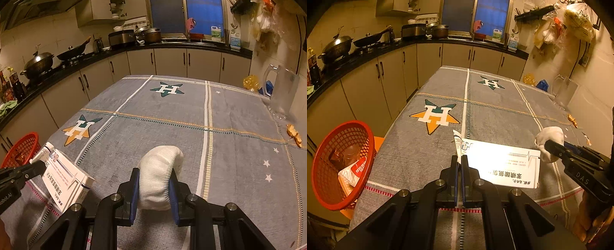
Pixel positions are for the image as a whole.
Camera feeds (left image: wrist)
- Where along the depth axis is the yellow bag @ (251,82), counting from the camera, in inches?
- 25.2in
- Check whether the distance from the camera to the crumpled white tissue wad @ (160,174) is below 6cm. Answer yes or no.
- no
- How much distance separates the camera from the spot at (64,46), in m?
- 1.072m
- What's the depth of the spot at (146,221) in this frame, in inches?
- 4.9in
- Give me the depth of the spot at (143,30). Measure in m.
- 1.480m
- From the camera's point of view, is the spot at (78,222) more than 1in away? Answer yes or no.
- yes
